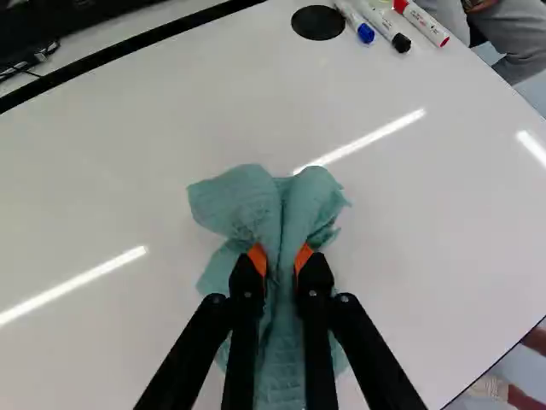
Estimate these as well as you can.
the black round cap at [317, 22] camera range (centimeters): 33.6
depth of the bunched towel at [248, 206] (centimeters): 14.4
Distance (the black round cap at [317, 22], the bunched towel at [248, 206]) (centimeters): 37.8
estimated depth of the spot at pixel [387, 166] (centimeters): 25.8
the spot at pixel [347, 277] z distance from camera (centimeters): 21.8
